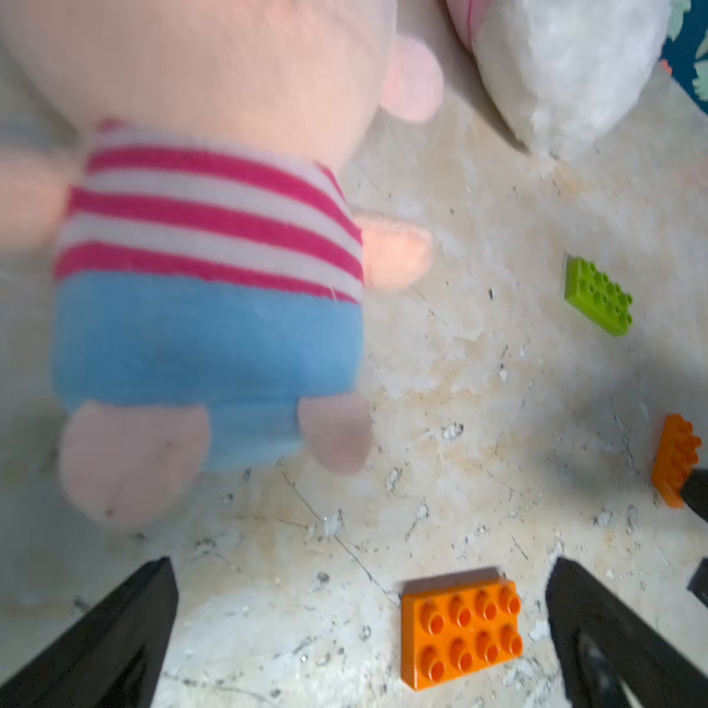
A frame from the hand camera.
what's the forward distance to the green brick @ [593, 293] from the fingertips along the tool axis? Close to 203 mm.
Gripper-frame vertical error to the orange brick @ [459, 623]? Move 89 mm down.
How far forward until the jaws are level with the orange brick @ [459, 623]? Close to 43 mm.
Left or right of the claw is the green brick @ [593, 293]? Should be right.
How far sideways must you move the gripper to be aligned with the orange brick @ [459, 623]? 41 mm to the right.
